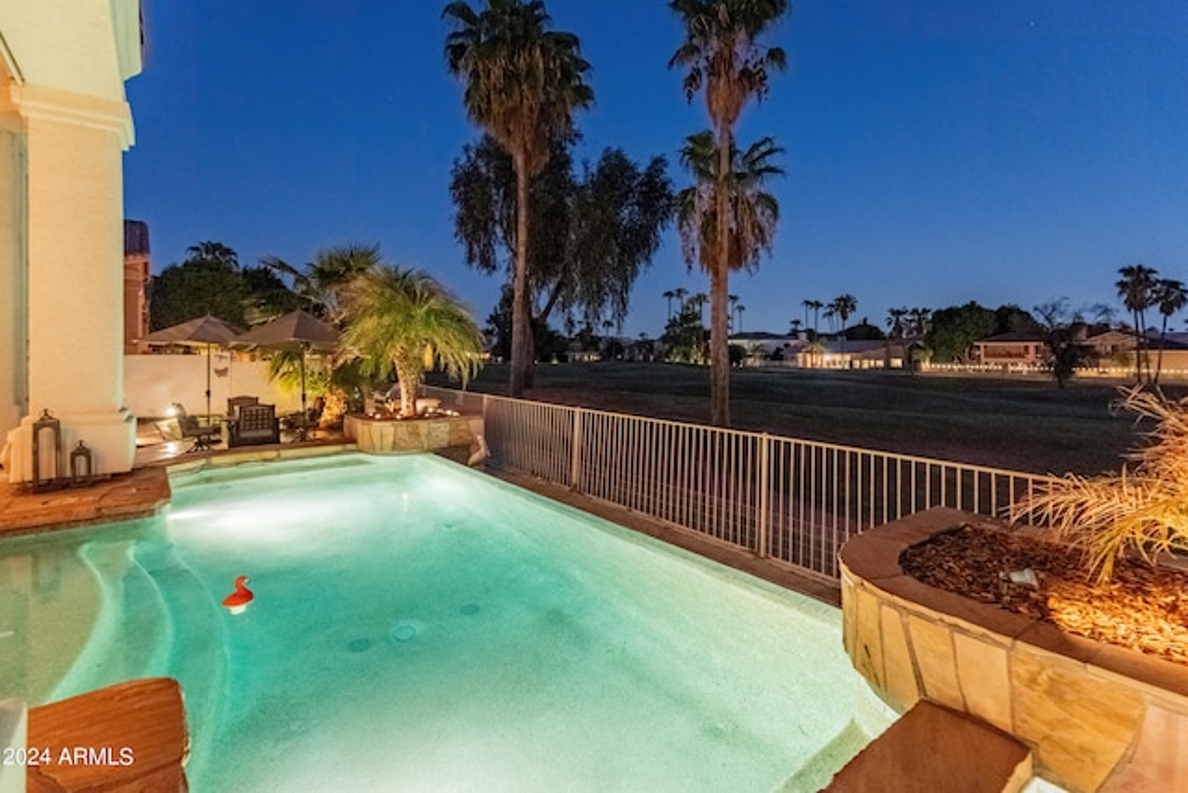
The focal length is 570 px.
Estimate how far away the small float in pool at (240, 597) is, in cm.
482.8
